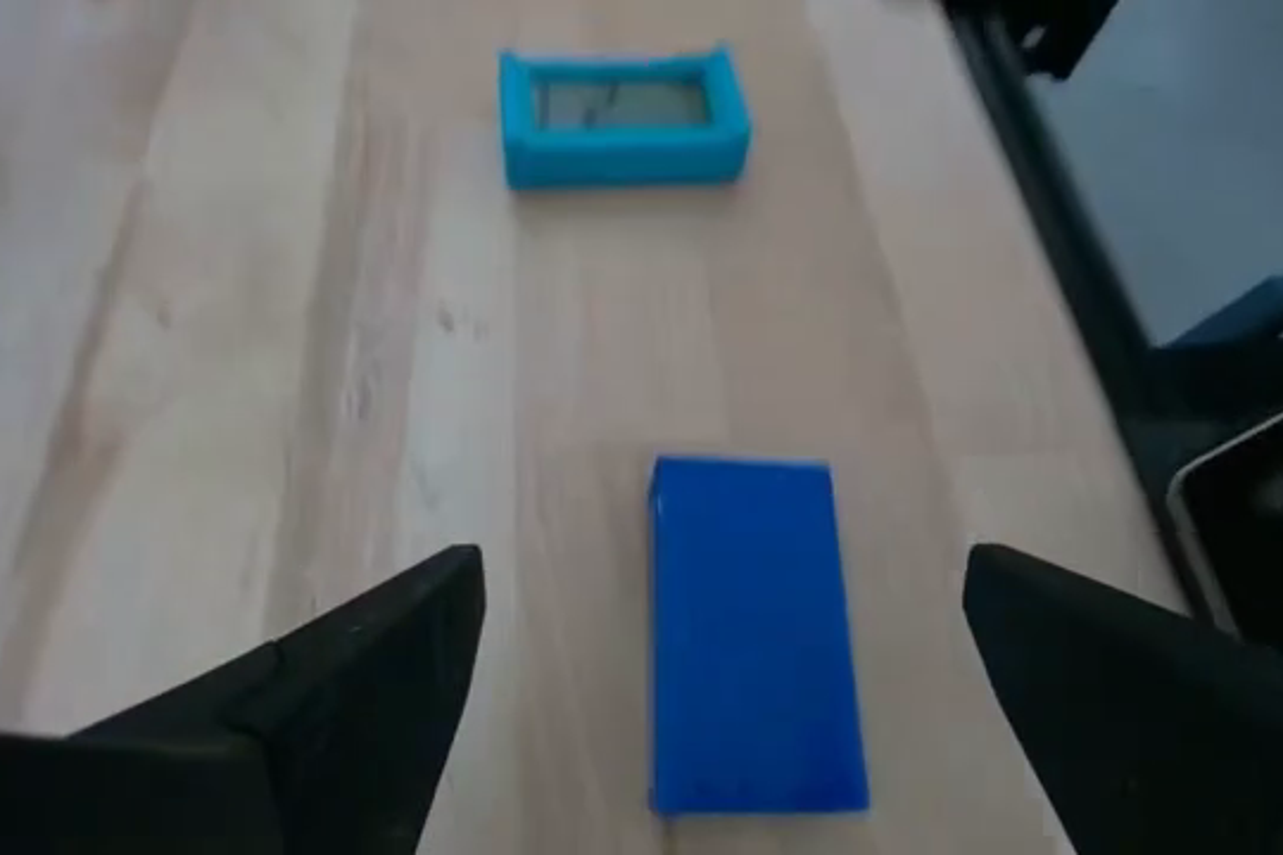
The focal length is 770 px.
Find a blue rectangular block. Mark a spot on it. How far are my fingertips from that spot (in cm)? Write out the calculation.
Where the fingertips would meet: pixel (720, 569), depth ≈ 11.0 cm
Blue rectangular block: pixel (756, 640), depth ≈ 13.2 cm
Ahead = object depth - fingertip depth = 13.2 - 11.0 = 2.2 cm
Right of the fingertips ≈ 0.8 cm
Down from the fingertips ≈ 1.6 cm
Total distance = √(ahead² + right² + down²) = √(2.2² + 0.8² + 1.6²) = 2.8 cm
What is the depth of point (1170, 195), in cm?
21.3
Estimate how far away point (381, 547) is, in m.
0.15
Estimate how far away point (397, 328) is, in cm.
17.3
